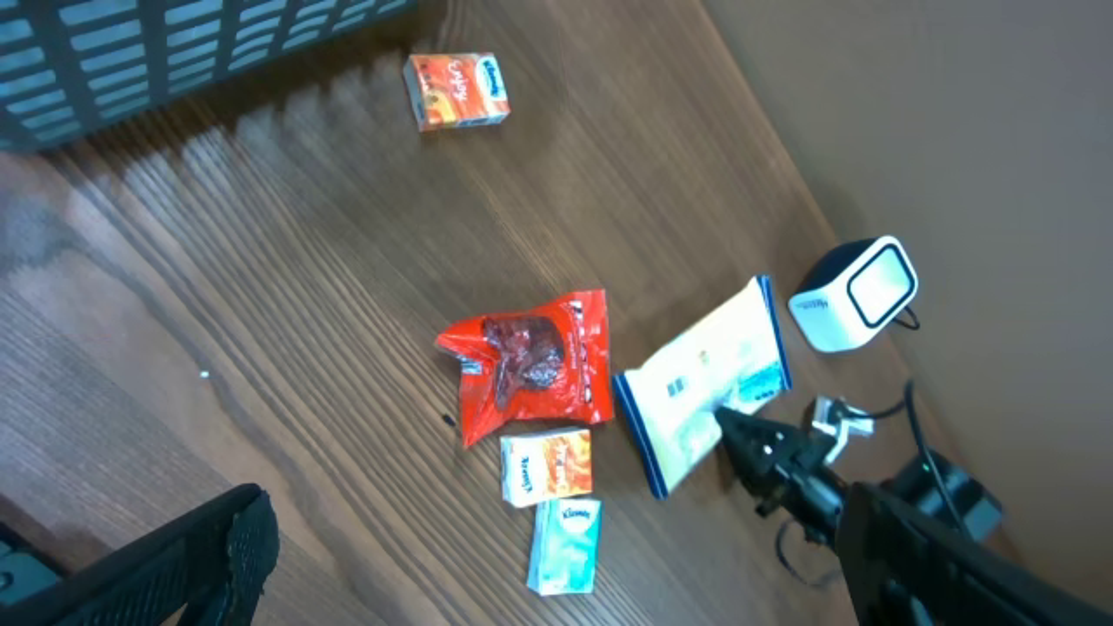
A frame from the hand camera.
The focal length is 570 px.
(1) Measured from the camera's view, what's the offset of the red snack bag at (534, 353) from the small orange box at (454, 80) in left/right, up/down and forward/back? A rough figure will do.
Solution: 6 centimetres to the right, 21 centimetres down and 1 centimetre back.
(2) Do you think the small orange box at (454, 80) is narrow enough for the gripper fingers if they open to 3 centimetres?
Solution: Nope.
